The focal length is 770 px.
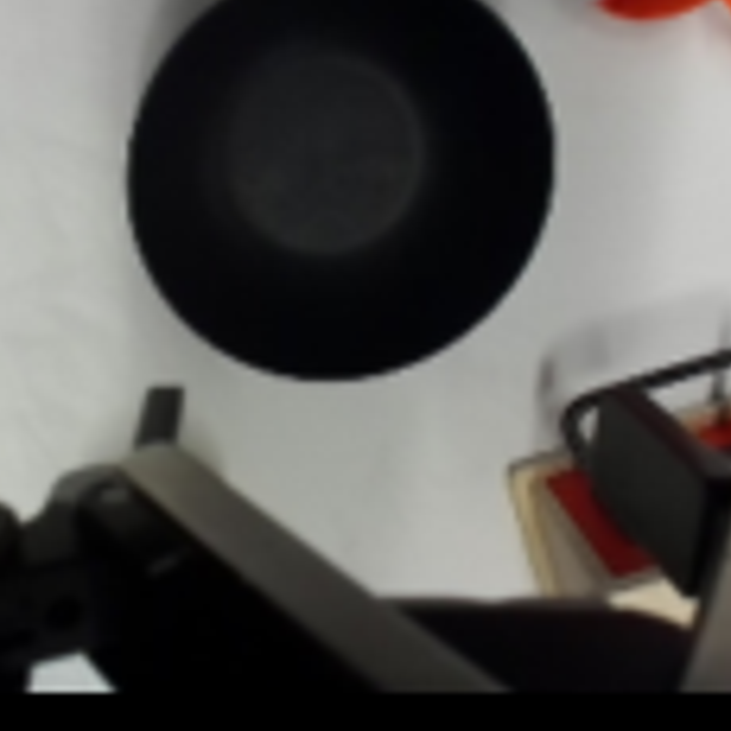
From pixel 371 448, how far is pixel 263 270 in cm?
12.6

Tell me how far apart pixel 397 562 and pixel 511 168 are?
9.76 inches

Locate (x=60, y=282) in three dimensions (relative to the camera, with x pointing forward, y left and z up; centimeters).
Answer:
(37.5, 15.7, 4.2)

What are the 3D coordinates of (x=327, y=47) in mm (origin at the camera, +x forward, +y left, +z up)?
(344, 17, 146)

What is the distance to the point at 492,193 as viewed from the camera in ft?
1.16

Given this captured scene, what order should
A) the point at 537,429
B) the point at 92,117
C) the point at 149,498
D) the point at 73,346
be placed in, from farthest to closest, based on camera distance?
the point at 537,429
the point at 73,346
the point at 92,117
the point at 149,498

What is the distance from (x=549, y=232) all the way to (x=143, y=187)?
0.686ft

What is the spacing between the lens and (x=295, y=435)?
0.43 metres

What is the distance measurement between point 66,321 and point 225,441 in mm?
111

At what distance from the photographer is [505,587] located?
1.632 ft

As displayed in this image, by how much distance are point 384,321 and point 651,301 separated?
15.2 centimetres

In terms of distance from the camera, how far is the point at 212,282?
35.3 cm

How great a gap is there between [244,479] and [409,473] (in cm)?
9.4

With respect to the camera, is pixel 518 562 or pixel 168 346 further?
pixel 518 562

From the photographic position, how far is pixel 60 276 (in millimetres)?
374

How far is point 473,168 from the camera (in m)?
0.36

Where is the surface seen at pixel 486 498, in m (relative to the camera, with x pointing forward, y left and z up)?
(0.469, -0.067, -0.076)

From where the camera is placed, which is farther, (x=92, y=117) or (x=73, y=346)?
(x=73, y=346)

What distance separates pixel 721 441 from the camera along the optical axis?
0.45 metres

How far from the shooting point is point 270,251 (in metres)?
0.38

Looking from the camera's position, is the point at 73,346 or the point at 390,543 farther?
the point at 390,543

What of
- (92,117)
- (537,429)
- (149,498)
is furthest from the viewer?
(537,429)

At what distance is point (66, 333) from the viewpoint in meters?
0.39
